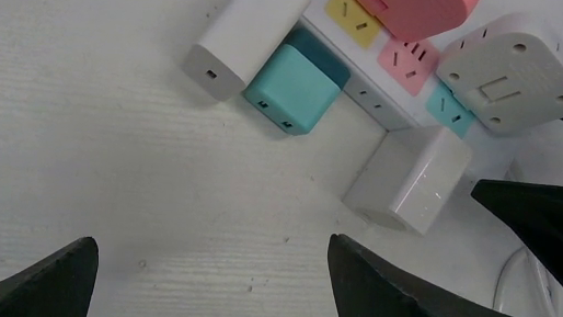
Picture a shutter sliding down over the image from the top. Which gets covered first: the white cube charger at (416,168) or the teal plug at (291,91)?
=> the teal plug
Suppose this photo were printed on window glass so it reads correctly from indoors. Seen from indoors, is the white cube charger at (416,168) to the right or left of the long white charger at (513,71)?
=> left
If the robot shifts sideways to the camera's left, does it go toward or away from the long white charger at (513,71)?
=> away from
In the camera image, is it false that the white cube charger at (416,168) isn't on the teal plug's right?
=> yes
